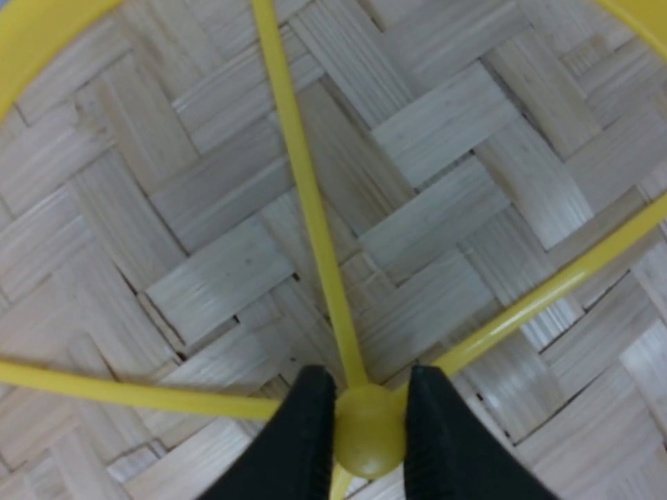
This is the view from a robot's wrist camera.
the point at 351,198 z-depth:
14.1 centimeters
the point at 351,198 / the point at 3,223 distance:
7.8 centimeters
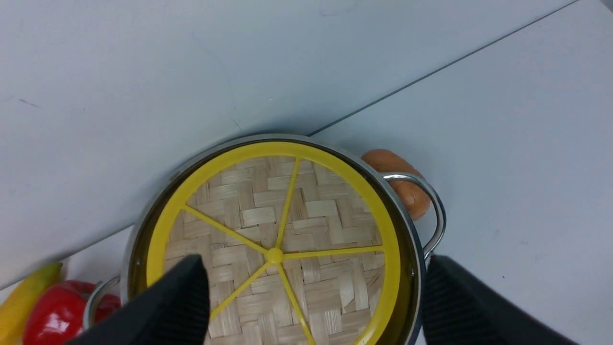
the point at 363,108 z-depth:
51.8 centimeters
the point at 100,119 / the point at 245,213 distance:
14.3 centimeters
